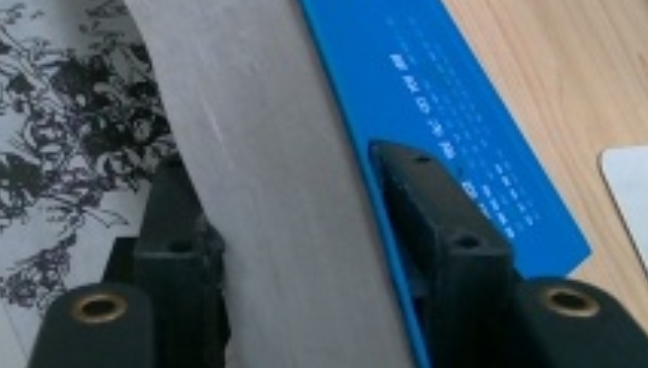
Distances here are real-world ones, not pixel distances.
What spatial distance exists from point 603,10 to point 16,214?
27.5cm

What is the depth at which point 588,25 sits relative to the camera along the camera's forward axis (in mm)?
305

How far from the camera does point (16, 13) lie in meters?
0.164

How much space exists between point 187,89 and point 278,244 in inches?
0.95

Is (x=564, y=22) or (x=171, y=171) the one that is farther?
(x=564, y=22)

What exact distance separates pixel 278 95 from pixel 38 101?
101 mm

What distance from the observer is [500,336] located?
7.8 cm

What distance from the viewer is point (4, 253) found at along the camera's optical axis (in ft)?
0.470

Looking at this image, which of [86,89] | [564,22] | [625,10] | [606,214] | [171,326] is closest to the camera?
[171,326]

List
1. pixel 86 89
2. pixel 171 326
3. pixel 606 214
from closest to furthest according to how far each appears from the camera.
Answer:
pixel 171 326 → pixel 86 89 → pixel 606 214

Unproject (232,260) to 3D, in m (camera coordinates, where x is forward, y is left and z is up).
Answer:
(0.084, 0.012, -0.010)

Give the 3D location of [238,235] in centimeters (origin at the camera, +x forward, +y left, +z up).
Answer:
(8.4, 1.1, -0.7)

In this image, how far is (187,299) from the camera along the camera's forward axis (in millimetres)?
75

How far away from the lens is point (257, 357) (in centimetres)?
8.5

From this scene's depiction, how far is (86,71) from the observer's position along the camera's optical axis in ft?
0.552

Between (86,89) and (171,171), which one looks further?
(86,89)

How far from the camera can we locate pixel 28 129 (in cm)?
15.5

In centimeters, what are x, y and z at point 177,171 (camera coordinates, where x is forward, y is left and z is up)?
(10.2, 2.3, 0.2)

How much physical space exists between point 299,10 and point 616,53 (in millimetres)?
264

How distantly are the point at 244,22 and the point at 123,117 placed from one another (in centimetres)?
9.6

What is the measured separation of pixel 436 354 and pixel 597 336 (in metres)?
0.019

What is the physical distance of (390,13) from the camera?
0.643 ft

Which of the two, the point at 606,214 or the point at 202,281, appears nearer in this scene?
the point at 202,281
